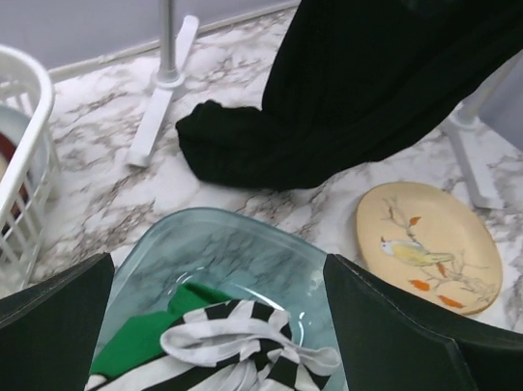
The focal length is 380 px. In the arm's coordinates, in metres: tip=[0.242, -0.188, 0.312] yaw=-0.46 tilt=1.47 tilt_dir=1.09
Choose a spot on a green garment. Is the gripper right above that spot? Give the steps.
Green garment: pixel (135, 345)
Spot straight below the gripper: (199, 368)
Error right in the picture ~ -0.058 m
Error up in the picture ~ 0.026 m
Picture right, in the arm's axes = (cos(yaw), sin(yaw)) = (cos(-0.46), sin(-0.46)) = (0.896, -0.444)
Picture up, in the arm's axes = (-sin(yaw), cos(yaw)) = (0.444, 0.896)
Move = error right * picture right + error up * picture up = -0.058 * (0.896, -0.444) + 0.026 * (0.444, 0.896) = (-0.040, 0.049) m
Goal = tip + move = (0.242, -0.188) + (-0.040, 0.049) = (0.202, -0.139) m
Distance to move = sqrt((-0.040)**2 + 0.049**2) = 0.063 m
Lined up (within 0.02 m)? 0.063 >= 0.02, so no
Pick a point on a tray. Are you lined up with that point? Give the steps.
Tray: pixel (221, 249)
Spot straight below the gripper: (199, 368)
Error right in the picture ~ 0.025 m
Error up in the picture ~ 0.166 m
Picture right, in the arm's axes = (cos(yaw), sin(yaw)) = (cos(-0.46), sin(-0.46)) = (0.896, -0.444)
Picture up, in the arm's axes = (-sin(yaw), cos(yaw)) = (0.444, 0.896)
Move = error right * picture right + error up * picture up = 0.025 * (0.896, -0.444) + 0.166 * (0.444, 0.896) = (0.096, 0.138) m
Goal = tip + move = (0.242, -0.188) + (0.096, 0.138) = (0.338, -0.050) m
Distance to move = sqrt(0.096**2 + 0.138**2) = 0.168 m
Lined up (within 0.02 m)? 0.168 >= 0.02, so no
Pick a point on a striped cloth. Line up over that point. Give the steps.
Striped cloth: pixel (229, 379)
Spot straight below the gripper: (199, 368)
Error right in the picture ~ 0.024 m
Error up in the picture ~ -0.008 m
Picture right, in the arm's axes = (cos(yaw), sin(yaw)) = (cos(-0.46), sin(-0.46)) = (0.896, -0.444)
Picture up, in the arm's axes = (-sin(yaw), cos(yaw)) = (0.444, 0.896)
Move = error right * picture right + error up * picture up = 0.024 * (0.896, -0.444) + (-0.008) * (0.444, 0.896) = (0.018, -0.018) m
Goal = tip + move = (0.242, -0.188) + (0.018, -0.018) = (0.260, -0.206) m
Distance to move = sqrt(0.018**2 + (-0.018)**2) = 0.025 m
Lined up already (within 0.02 m)? 0.025 >= 0.02, so no
